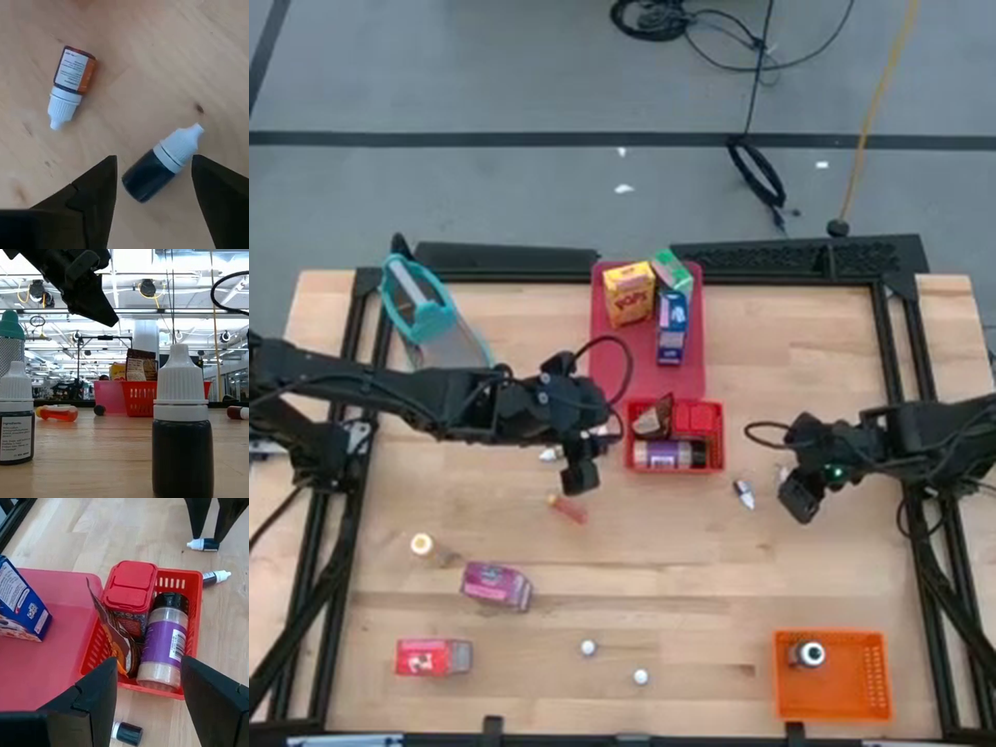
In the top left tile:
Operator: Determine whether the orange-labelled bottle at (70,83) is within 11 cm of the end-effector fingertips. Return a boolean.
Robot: True
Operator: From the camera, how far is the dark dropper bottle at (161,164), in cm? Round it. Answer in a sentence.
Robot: Along the camera's viewing axis, the dark dropper bottle at (161,164) is 11 cm out.
